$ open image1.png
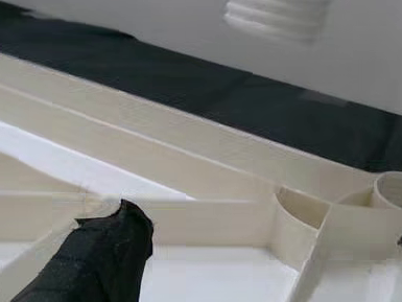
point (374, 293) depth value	20 cm.
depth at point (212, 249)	23 cm.
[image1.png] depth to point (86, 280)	7 cm.
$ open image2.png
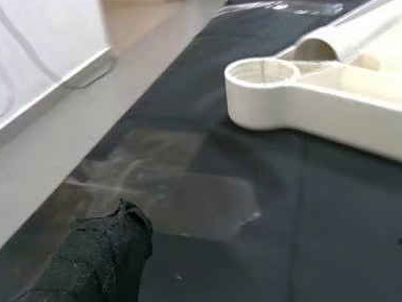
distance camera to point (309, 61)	32 cm.
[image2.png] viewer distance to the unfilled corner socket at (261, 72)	32 cm.
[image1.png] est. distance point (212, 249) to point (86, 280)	17 cm.
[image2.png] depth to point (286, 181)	26 cm.
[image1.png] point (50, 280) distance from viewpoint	7 cm.
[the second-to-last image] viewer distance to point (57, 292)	7 cm.
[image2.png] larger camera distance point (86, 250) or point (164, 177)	Point (164, 177).
